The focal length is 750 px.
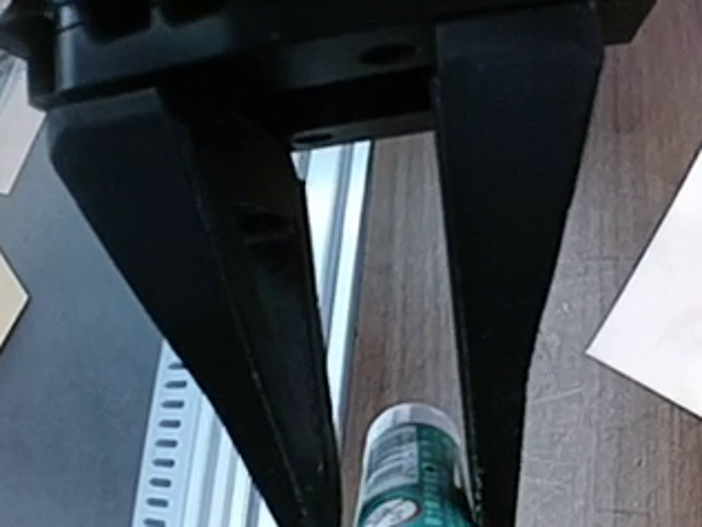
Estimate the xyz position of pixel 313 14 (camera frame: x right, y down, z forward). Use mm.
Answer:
(-5, -30, 86)

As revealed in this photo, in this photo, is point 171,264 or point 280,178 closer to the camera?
point 171,264

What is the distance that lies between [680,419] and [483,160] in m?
0.20

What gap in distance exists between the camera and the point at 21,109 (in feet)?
2.25

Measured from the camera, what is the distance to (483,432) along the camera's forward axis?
0.10m

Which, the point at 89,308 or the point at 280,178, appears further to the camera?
the point at 89,308

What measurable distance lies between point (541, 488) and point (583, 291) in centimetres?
8.0

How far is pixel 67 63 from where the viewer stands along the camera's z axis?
9.3 centimetres

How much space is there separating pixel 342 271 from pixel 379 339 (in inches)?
1.79

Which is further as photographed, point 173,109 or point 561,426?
point 561,426

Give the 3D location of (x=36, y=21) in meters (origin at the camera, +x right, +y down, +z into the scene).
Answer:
(-0.047, -0.035, 0.102)

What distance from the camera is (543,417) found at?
0.925ft

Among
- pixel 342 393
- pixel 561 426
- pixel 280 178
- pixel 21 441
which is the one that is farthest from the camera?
pixel 21 441

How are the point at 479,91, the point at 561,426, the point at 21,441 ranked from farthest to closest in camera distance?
the point at 21,441 > the point at 561,426 > the point at 479,91

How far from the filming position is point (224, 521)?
347 millimetres

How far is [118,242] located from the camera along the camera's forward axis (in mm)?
97

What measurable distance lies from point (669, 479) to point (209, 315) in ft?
0.68

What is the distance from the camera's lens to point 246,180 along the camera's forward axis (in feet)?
0.36

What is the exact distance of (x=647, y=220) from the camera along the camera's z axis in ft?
0.94

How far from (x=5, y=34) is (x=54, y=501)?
394 millimetres

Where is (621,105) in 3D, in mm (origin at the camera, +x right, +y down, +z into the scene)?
(120, -69, 313)

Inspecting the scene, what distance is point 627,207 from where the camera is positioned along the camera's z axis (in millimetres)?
293

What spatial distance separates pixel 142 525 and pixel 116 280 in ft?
0.55
